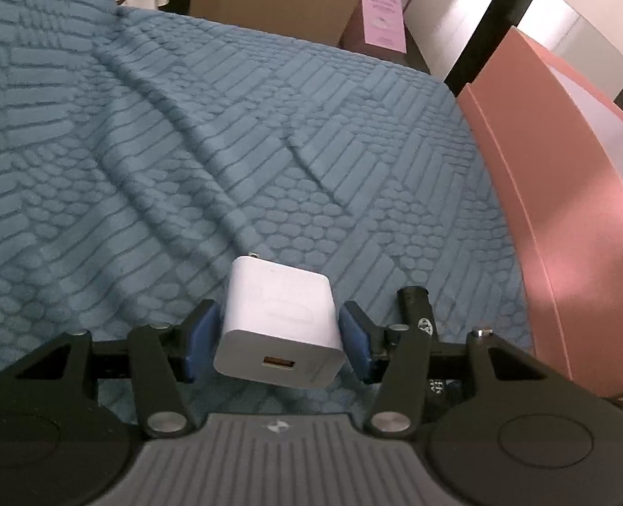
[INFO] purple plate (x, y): Not in the image
[INFO] blue textured cover pixel: [190, 146]
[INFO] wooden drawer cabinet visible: False
[INFO] greater camera distance (the white charger, the point at [364, 26]): The point at [364, 26]
